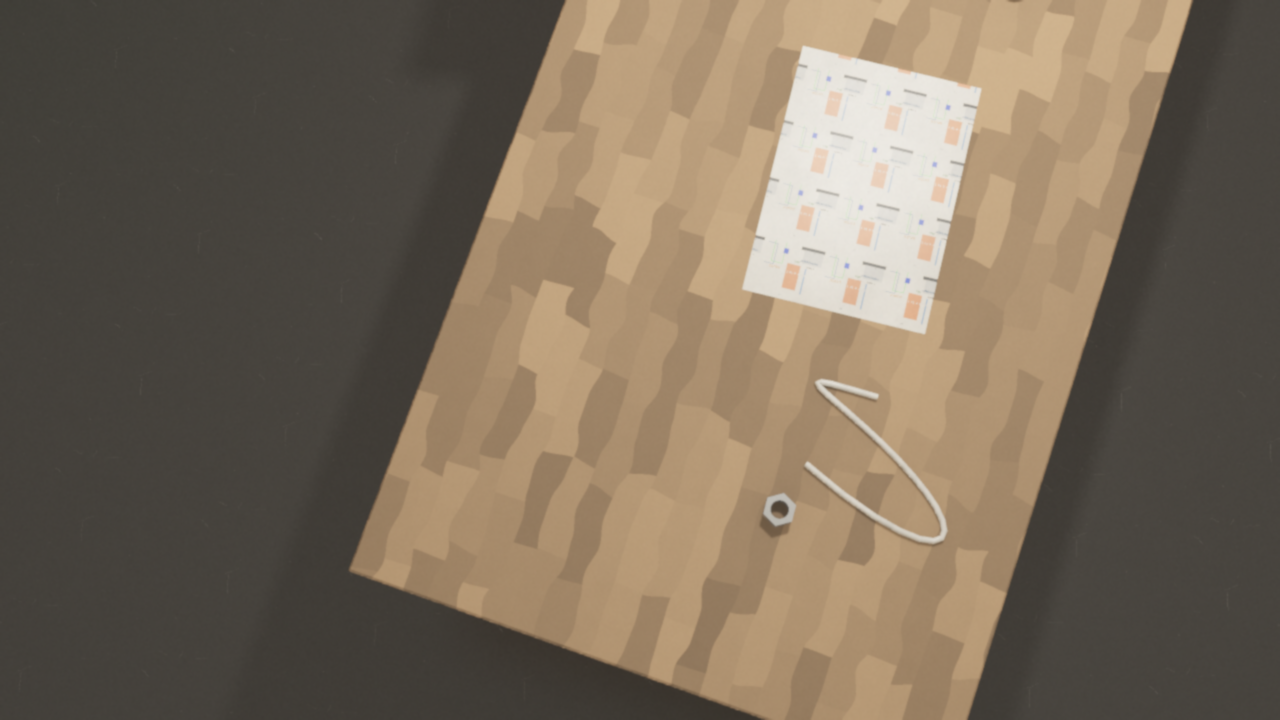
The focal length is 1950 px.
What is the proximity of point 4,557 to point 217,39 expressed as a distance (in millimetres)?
824

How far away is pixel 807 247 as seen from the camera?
2201 millimetres

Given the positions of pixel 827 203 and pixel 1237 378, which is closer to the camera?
pixel 827 203

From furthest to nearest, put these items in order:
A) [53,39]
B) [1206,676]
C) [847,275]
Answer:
[53,39]
[1206,676]
[847,275]

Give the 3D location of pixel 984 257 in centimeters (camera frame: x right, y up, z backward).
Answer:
(38.8, 11.6, -219.9)

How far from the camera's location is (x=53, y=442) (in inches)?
110.78

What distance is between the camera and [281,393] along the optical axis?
2.828 metres

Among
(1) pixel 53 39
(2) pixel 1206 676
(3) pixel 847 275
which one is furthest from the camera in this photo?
(1) pixel 53 39

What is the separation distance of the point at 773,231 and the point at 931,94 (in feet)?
0.803

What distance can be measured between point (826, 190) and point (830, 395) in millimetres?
238

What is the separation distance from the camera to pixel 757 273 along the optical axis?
2.195 meters

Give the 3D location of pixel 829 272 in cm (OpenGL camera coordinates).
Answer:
(21.3, 9.8, -219.5)

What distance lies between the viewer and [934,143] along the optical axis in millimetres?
2225

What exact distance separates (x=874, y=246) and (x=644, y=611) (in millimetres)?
485

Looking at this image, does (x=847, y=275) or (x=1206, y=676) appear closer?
(x=847, y=275)

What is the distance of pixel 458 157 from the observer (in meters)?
2.897

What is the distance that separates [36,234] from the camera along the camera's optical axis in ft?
9.431

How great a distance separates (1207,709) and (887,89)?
1.075m

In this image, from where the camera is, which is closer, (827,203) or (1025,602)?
(827,203)

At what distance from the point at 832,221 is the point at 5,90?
4.556 ft

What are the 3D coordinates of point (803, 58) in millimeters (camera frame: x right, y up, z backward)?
(188, 347, -2245)

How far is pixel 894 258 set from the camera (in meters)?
2.199

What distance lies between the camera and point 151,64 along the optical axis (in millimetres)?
2926
